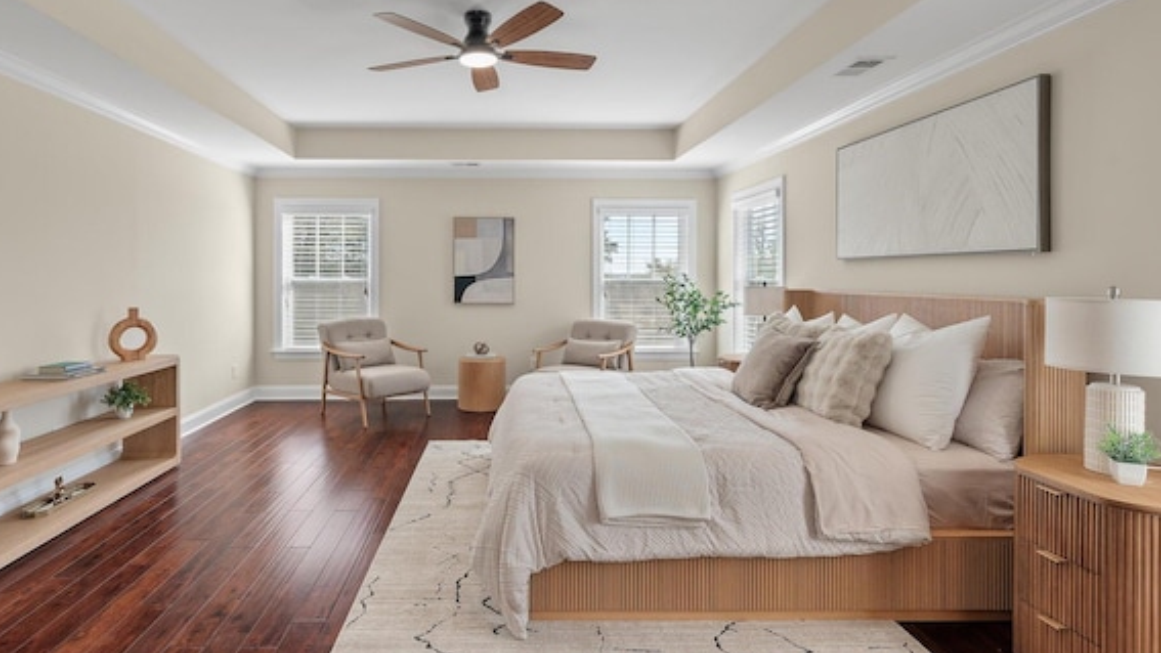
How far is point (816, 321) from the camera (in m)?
4.258
